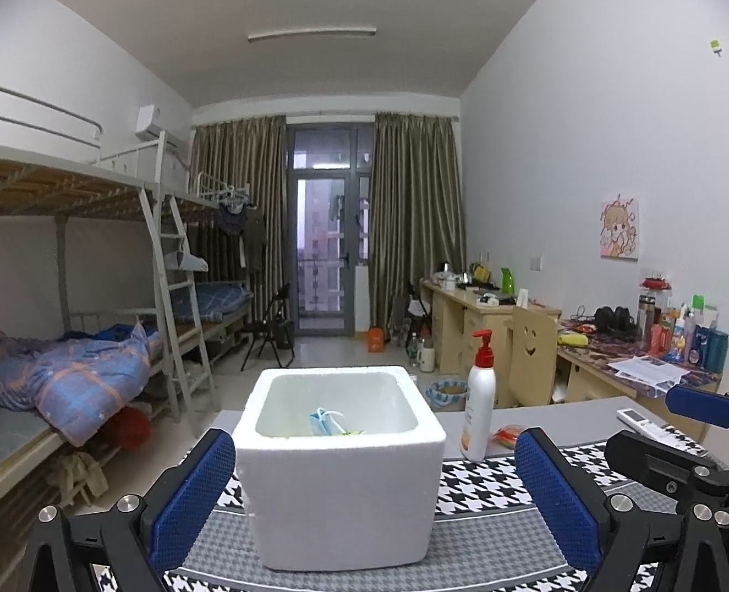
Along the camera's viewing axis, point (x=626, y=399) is 0.6 metres out.
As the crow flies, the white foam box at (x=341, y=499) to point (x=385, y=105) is 4.3 metres.
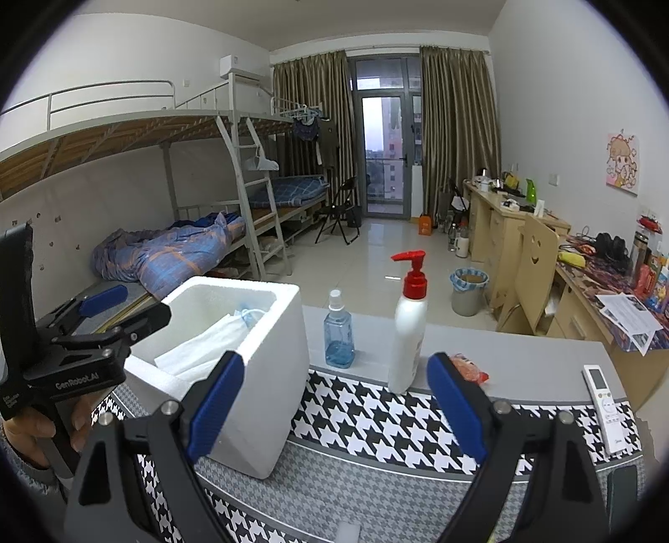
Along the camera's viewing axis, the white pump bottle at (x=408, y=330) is 0.3 metres out.
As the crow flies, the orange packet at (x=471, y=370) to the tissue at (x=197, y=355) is 0.4 metres.
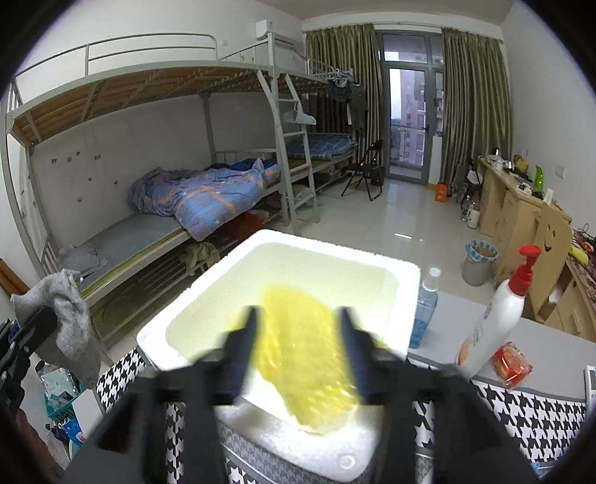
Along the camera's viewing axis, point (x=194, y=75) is 1.1 metres out.
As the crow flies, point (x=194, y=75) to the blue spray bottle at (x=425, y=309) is 1.8 metres.
